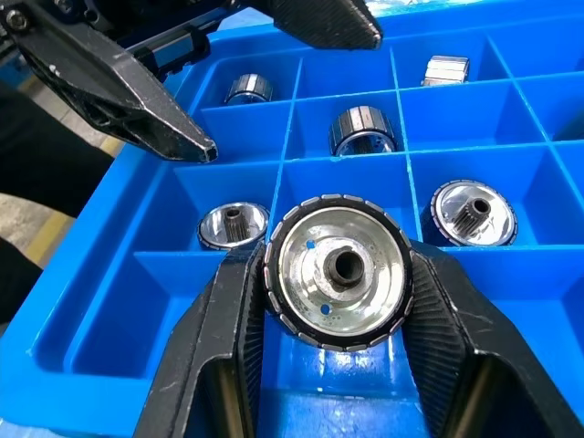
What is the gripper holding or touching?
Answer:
It is holding a round, silvery metal part with a dark rim between its two fingers.
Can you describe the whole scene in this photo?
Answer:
A dark gripper is working over a bright blue plastic tray divided into compartments. Several round, silvery metal parts sit in separate compartments, and another is in front between the gripper's fingers. Part of another dark mechanical device reaches in at the upper left, with some floor visible beyond the tray.
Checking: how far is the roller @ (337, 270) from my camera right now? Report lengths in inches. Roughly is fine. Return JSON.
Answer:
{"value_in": 3}
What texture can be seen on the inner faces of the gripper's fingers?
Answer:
The inner faces of the fingers have fine ridges.
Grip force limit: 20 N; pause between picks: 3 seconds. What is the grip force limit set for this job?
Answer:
The grip force limit is 20 N.
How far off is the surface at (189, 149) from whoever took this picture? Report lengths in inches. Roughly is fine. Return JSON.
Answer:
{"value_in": 4}
